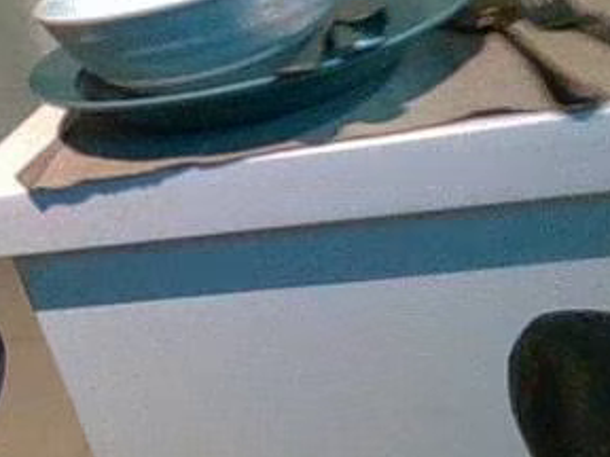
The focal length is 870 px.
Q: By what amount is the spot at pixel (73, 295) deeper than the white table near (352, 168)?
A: About 69 millimeters.
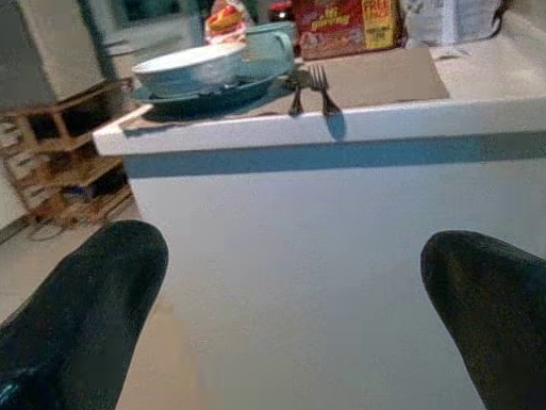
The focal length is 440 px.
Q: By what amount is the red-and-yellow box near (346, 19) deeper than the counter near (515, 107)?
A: About 336 millimeters.
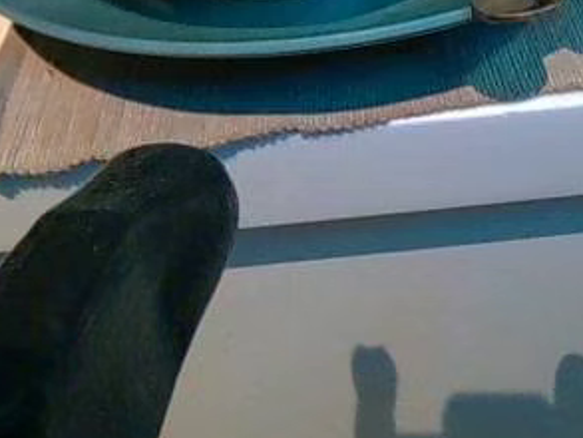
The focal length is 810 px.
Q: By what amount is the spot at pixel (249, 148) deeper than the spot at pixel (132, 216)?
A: About 124 millimeters.
